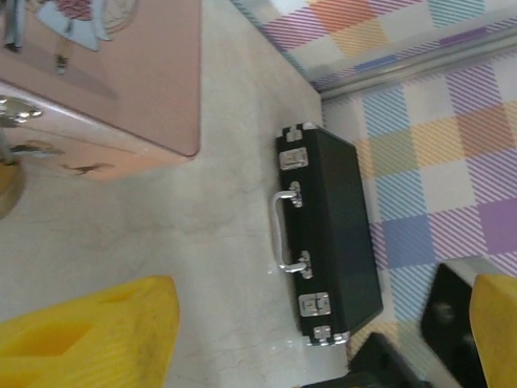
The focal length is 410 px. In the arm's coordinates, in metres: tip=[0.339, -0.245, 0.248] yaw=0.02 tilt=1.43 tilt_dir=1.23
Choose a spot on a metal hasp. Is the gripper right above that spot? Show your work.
Metal hasp: at (12, 109)
Where the gripper would land: left of the picture
Offset right in the picture ≈ -0.019 m, ignoring height (the point only appears right of the landing spot because of the viewpoint)
Offset up in the picture ≈ 0.104 m
Picture right, in the arm's axes = (cos(yaw), sin(yaw)) = (cos(0.02), sin(0.02)) = (1.000, 0.020)
Picture up, in the arm's axes = (-sin(yaw), cos(yaw)) = (-0.020, 1.000)
Move = offset right × picture right + offset up × picture up = -0.019 × (1.000, 0.020) + 0.104 × (-0.020, 1.000) = (-0.021, 0.104) m
Goal = tip + move = (0.339, -0.245) + (-0.021, 0.104) = (0.318, -0.141) m
Length of the move = √((-0.021)² + 0.104²) = 0.106 m
Lined up (within 0.02 m)? 0.106 ≥ 0.02, so no
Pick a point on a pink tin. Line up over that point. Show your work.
Pink tin: at (107, 26)
Where the gripper would land: left of the picture
Offset right in the picture ≈ -0.009 m, ignoring height (the point only appears right of the landing spot because of the viewpoint)
Offset up in the picture ≈ 0.178 m
Picture right, in the arm's axes = (cos(yaw), sin(yaw)) = (cos(0.02), sin(0.02)) = (1.000, 0.020)
Picture up, in the arm's axes = (-sin(yaw), cos(yaw)) = (-0.020, 1.000)
Move = offset right × picture right + offset up × picture up = -0.009 × (1.000, 0.020) + 0.178 × (-0.020, 1.000) = (-0.013, 0.178) m
Goal = tip + move = (0.339, -0.245) + (-0.013, 0.178) = (0.326, -0.067) m
Length of the move = √((-0.013)² + 0.178²) = 0.178 m
Already lined up (within 0.02 m)? 0.178 ≥ 0.02, so no
